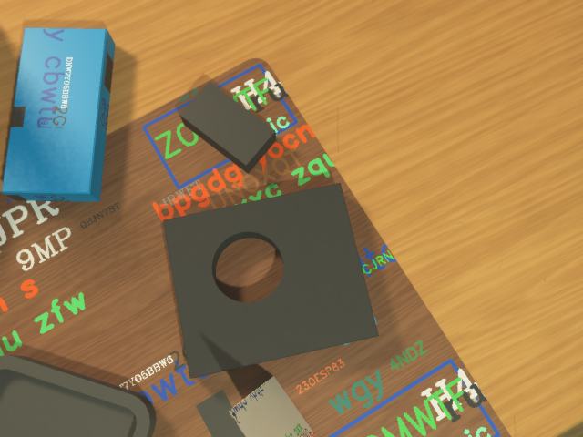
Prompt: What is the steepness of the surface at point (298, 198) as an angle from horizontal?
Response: ~0 degrees

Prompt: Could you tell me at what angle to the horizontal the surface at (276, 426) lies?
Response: ~74 degrees

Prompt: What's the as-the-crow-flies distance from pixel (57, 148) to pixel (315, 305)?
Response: ~202 mm

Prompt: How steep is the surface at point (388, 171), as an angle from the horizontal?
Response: ~0 degrees

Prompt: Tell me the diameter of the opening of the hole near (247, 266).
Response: ~46 mm

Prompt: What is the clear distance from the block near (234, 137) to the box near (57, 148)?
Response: ~55 mm

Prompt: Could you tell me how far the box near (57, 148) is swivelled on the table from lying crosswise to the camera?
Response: ~89 degrees

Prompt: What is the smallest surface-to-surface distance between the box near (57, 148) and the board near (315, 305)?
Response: ~52 mm

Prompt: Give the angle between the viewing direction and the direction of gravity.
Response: ~14 degrees

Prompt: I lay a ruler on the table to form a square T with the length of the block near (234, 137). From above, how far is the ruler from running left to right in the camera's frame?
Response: ~52 degrees

